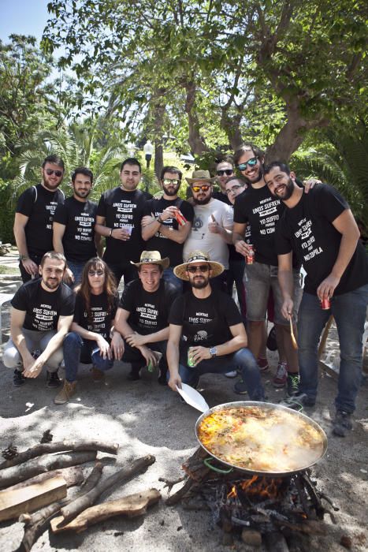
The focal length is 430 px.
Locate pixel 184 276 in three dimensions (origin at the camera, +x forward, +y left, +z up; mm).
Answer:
(4520, -8, -4)

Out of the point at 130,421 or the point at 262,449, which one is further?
the point at 130,421

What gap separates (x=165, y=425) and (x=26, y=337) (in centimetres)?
179

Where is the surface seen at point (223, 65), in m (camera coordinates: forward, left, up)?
(6.91, -0.63, 3.36)

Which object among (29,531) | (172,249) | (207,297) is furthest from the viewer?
(172,249)

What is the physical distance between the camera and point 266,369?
16.6 feet

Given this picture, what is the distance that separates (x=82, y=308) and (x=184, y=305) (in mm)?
1219

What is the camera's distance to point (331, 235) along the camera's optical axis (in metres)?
3.59

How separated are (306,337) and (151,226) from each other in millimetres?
2086

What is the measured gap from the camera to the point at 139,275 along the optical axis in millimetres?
4586

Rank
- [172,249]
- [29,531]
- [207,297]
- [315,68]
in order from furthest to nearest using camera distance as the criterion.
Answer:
[315,68], [172,249], [207,297], [29,531]

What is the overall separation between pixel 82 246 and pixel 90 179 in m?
0.79

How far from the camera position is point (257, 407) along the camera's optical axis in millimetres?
3100

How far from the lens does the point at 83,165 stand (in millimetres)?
15531

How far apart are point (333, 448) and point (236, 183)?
3.02 metres

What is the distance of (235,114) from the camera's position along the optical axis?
9984 mm

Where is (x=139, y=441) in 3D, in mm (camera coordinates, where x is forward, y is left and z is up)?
(3582, 373, -1377)

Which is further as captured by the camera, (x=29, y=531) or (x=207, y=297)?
(x=207, y=297)

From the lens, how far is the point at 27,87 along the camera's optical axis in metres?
20.4

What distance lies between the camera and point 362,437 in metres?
3.69

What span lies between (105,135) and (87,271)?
262 inches

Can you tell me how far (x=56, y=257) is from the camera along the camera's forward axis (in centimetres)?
435
